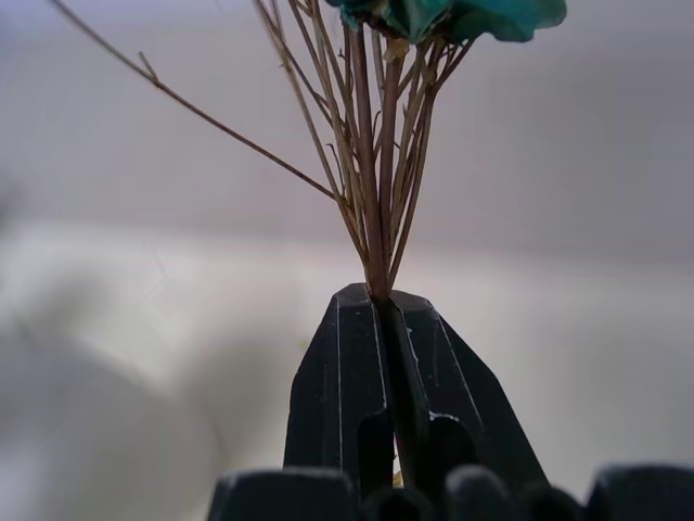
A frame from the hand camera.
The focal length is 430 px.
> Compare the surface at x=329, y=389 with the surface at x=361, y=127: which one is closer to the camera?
The surface at x=329, y=389.
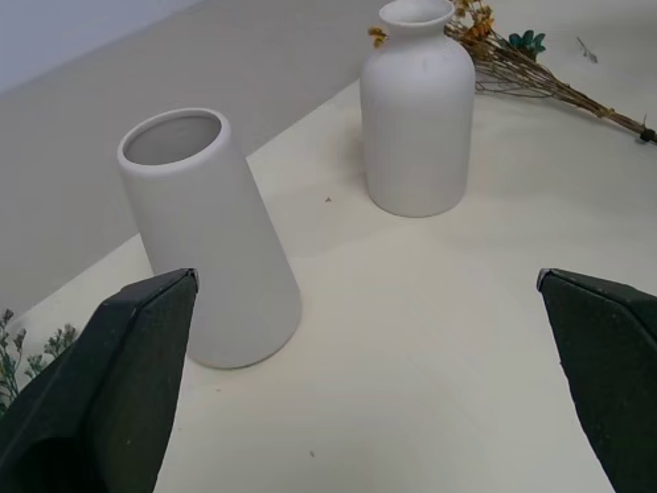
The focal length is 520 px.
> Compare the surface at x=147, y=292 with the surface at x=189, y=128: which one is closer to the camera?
The surface at x=147, y=292.
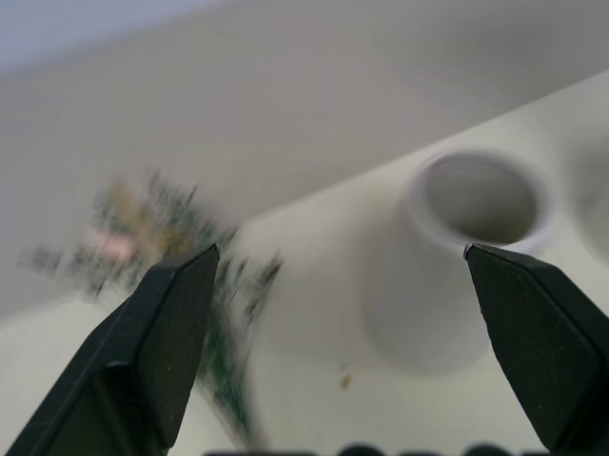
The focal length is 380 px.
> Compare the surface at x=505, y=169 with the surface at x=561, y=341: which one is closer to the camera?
The surface at x=561, y=341.
